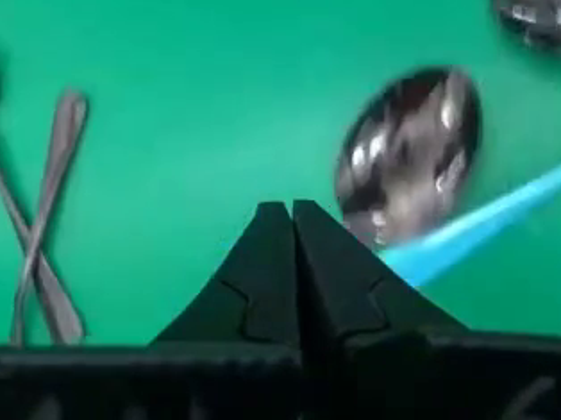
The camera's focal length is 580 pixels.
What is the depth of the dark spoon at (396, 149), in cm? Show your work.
True size ≈ 4.2 cm
Opposite edges: (351, 129), (463, 180)
Size in pixels = √((463 − 351)² + (180 − 129)²) = 123 px
Distance from the camera = focal length × true size ÷ size in pixels = 580 × 4.2 ÷ 123 = 19.8 cm
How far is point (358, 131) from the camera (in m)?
0.210
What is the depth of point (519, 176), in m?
0.203
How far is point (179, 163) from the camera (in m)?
0.254
